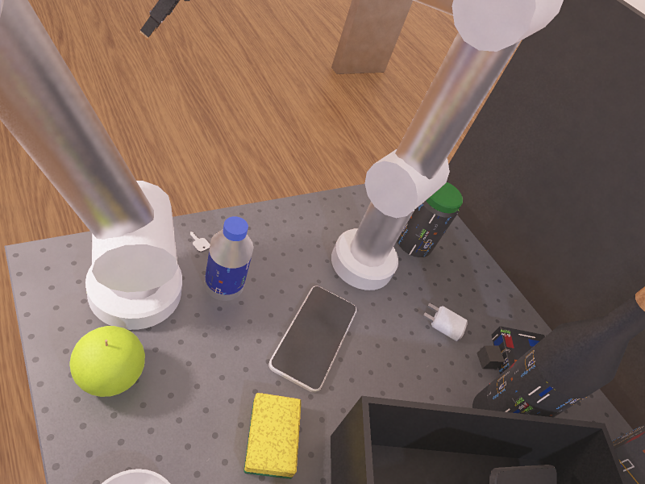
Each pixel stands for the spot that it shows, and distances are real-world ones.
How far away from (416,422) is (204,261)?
369mm

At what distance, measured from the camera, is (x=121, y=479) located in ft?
1.629

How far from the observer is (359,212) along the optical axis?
87.9 cm

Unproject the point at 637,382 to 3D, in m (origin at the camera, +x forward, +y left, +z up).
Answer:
(0.790, -0.506, -0.226)

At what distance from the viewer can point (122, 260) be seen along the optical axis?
52.7cm

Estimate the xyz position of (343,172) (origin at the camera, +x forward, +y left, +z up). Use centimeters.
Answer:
(224.5, -9.8, 31.9)

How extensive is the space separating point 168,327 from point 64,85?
1.114 feet

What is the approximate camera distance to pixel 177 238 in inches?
28.92

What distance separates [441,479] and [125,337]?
0.412m

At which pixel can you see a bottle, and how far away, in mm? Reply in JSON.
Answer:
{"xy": [228, 260], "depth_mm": 620}

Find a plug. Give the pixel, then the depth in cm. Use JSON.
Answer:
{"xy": [447, 322], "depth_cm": 73.9}

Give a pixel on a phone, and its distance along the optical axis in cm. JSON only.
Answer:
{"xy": [313, 339], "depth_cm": 67.5}

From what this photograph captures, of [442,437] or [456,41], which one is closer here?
[456,41]

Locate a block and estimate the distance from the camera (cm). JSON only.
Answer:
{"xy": [490, 356], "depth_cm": 71.7}

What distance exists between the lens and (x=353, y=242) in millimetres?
754

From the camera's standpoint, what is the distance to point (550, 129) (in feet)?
2.730

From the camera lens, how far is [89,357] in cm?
51.8

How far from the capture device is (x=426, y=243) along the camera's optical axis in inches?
31.85

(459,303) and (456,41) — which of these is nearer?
(456,41)

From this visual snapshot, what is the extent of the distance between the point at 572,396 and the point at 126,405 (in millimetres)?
502

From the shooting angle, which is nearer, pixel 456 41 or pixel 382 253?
pixel 456 41
